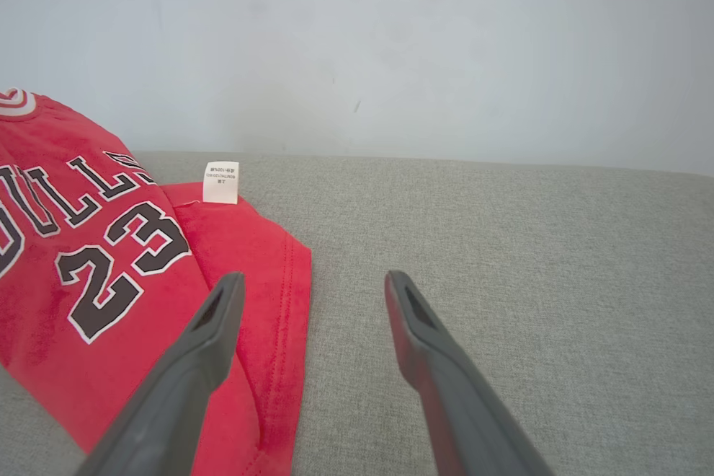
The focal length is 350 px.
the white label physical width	2.5cm
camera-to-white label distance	25.1cm
